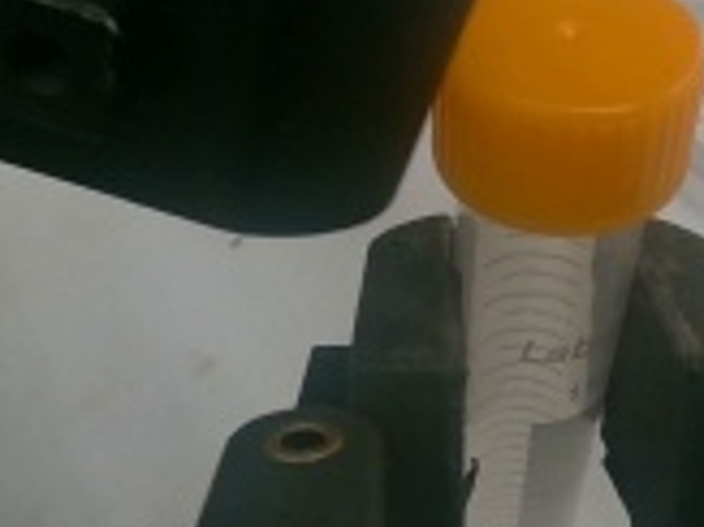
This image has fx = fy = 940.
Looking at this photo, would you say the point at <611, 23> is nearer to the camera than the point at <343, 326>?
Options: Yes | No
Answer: Yes
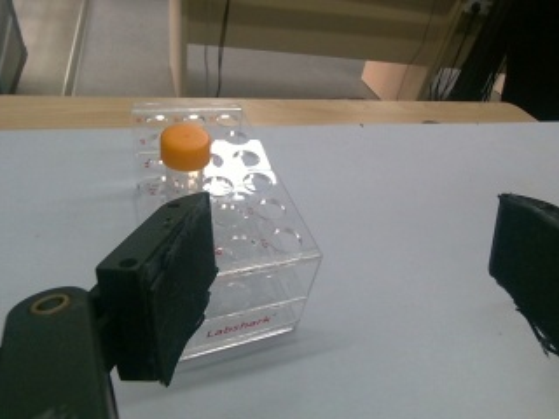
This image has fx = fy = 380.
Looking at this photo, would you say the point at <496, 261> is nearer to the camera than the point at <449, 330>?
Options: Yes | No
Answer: Yes
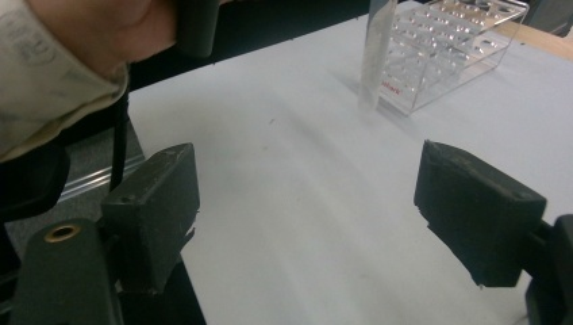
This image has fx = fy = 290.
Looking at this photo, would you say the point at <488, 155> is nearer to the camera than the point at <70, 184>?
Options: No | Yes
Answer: Yes
